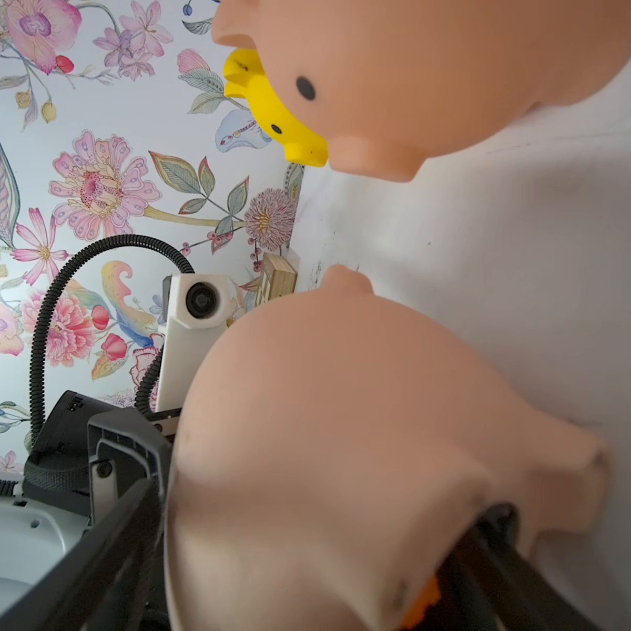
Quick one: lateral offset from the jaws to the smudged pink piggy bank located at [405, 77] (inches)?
1.1 in to the right
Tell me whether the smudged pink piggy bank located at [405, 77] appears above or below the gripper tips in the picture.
above
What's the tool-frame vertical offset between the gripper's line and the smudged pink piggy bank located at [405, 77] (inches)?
3.8 in up
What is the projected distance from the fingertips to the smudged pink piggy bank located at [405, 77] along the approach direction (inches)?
1.6 in
